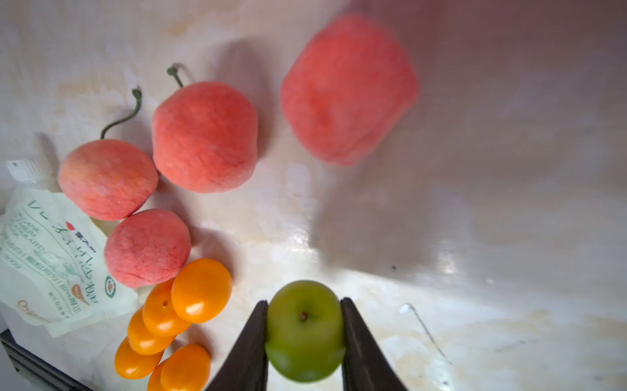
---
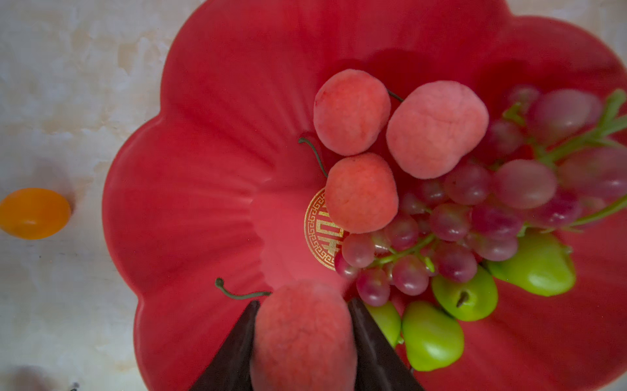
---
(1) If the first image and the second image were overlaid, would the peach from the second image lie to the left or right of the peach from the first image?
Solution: Right
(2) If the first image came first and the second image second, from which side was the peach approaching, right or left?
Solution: Left
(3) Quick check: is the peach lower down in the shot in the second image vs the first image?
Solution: No
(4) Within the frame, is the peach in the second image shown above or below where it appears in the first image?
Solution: Above
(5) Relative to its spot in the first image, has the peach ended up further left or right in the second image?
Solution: Right
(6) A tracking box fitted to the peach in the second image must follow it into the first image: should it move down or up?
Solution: Down
